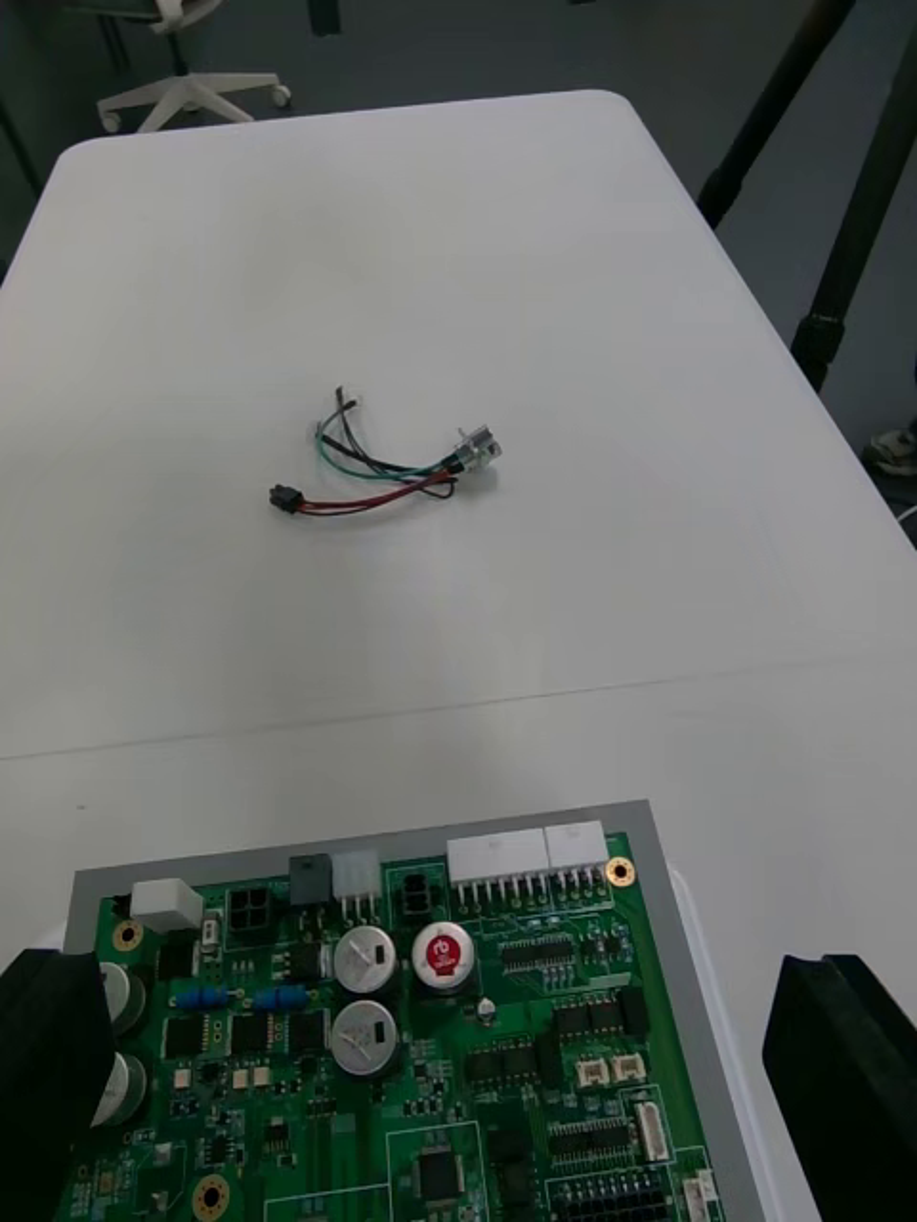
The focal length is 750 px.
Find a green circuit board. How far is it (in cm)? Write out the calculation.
Pixel: (564, 1062)
Endpoints: (132, 1028), (675, 1028)
Span in the image = 675 − 132 = 543 px
True span ≈ 15.9 cm
Distance from the camera = focal length × true span ÷ span in the image = 750 × 15.9 ÷ 543 = 22.0 cm
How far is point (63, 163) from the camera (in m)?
0.924
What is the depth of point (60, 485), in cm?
57.2
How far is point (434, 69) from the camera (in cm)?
296.4
